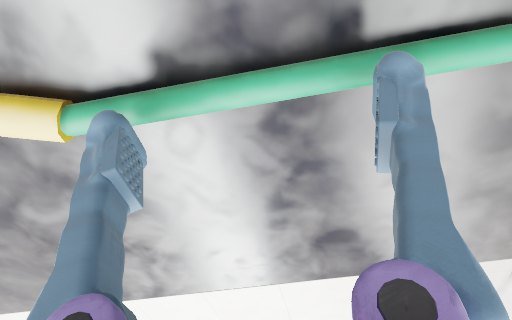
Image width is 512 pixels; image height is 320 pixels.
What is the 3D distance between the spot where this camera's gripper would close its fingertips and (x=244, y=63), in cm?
3.1

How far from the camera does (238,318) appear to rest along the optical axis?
2.74 metres

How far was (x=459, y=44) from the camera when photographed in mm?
133

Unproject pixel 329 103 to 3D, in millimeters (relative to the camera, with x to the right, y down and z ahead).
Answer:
(39, -30, 167)

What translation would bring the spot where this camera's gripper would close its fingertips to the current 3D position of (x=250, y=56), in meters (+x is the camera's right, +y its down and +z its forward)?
(0.000, -0.028, 0.016)

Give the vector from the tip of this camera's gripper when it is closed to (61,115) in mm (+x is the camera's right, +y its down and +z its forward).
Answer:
(-92, -1, 19)

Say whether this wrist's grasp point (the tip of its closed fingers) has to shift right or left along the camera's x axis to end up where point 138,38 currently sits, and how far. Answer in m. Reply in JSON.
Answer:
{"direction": "left", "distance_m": 0.051}

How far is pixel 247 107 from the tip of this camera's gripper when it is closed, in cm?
3.5

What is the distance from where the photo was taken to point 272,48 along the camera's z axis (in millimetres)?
147

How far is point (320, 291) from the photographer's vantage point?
2.41m

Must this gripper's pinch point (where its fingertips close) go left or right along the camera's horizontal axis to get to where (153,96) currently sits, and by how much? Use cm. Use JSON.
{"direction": "left", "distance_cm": 4.5}

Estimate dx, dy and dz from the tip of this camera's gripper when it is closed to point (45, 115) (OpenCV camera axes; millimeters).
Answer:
(-97, 0, 15)

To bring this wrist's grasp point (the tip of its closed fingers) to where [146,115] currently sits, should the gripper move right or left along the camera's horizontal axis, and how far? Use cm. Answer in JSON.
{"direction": "left", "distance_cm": 4.9}

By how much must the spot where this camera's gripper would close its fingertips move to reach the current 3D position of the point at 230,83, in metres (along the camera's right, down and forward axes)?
(-0.009, -0.014, 0.010)

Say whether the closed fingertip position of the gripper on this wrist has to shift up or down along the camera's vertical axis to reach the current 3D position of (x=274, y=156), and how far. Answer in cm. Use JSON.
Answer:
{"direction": "down", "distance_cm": 1.9}

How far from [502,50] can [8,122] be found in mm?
224

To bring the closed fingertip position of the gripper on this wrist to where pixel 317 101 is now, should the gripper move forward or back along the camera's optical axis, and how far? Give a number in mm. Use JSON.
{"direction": "forward", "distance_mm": 32}

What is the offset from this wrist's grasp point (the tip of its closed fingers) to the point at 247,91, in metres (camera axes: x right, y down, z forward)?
(-0.001, -0.010, 0.009)
